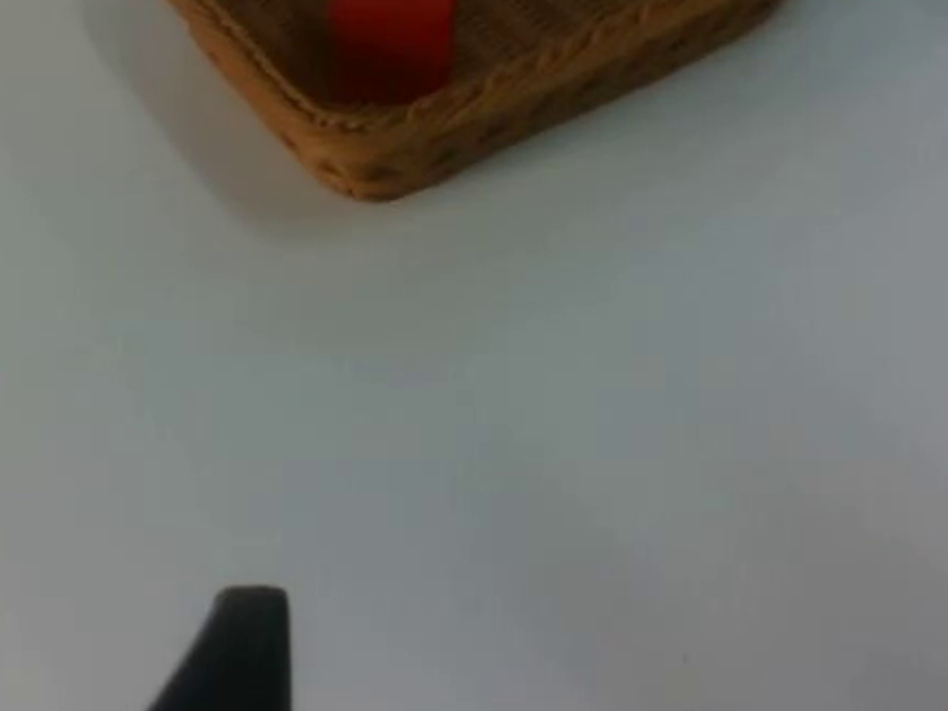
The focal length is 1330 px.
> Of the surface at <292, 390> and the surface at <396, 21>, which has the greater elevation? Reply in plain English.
Of the surface at <292, 390> and the surface at <396, 21>, the surface at <396, 21> is higher.
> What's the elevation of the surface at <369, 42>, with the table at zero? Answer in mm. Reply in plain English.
Relative to the table, the height of the surface at <369, 42> is 45 mm.
